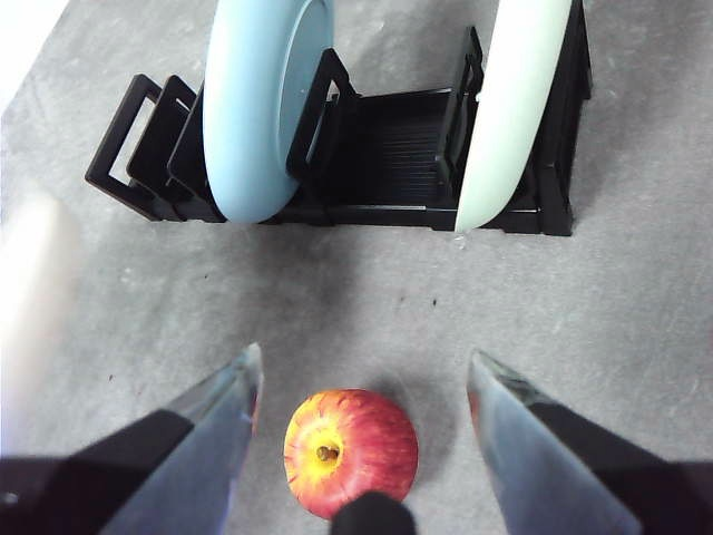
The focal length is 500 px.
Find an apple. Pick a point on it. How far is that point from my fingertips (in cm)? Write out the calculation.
Where the fingertips would meet: pixel (364, 363), depth ≈ 13.4 cm
Apple: pixel (350, 440), depth ≈ 25.9 cm
Forward = object depth - fingertip depth = 25.9 - 13.4 = 12.5 cm
Right of the fingertips ≈ -0.8 cm
Down from the fingertips ≈ 6.4 cm
Distance = √(forward² + right² + down²) = √(12.5² + (-0.8)² + 6.4²) = 14.1 cm
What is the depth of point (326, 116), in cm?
41.4
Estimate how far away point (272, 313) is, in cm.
39.4
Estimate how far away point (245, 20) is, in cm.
25.0
